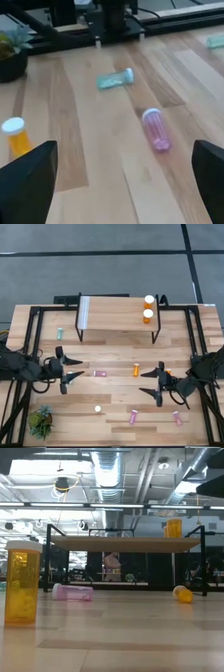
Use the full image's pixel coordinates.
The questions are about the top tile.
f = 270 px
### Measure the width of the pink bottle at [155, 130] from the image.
1.1 inches

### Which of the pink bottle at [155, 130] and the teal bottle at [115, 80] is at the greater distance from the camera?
The teal bottle

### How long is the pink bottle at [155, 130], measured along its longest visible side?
2.5 inches

